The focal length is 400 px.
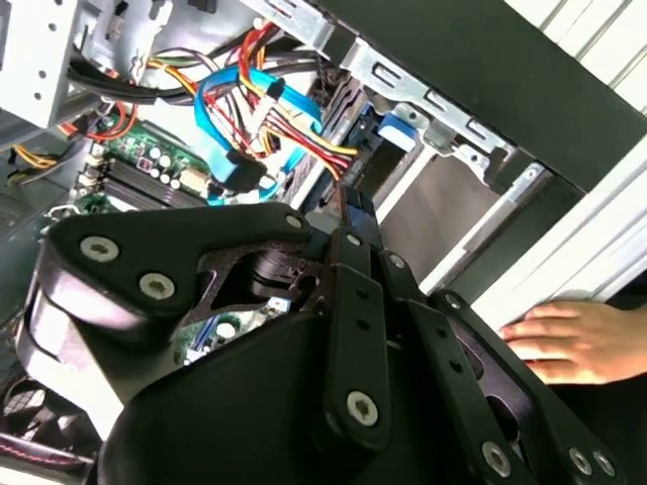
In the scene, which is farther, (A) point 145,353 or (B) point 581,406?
(B) point 581,406

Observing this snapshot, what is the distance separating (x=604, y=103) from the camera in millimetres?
157

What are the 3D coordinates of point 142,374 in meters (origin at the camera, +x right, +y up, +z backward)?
(-0.031, -0.023, -0.068)

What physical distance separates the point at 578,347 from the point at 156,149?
1.432 feet

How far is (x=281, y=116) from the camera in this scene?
0.173 metres

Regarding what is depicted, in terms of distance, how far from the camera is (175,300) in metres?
0.070

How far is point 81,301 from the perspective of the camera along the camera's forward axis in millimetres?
66

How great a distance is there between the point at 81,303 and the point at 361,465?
0.053 meters

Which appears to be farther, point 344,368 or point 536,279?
point 536,279

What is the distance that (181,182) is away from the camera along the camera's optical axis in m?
0.340

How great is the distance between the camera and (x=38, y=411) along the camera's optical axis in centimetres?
34.0

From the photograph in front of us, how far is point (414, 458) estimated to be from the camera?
0.069 metres

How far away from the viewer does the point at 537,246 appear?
395 millimetres

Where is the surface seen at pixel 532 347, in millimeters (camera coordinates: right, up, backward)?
(218, -111, -413)

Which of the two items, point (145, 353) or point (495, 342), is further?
point (495, 342)

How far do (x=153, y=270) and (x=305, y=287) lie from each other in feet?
0.172

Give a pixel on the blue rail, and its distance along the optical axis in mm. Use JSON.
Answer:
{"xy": [398, 129], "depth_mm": 175}

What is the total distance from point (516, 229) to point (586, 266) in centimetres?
28.7
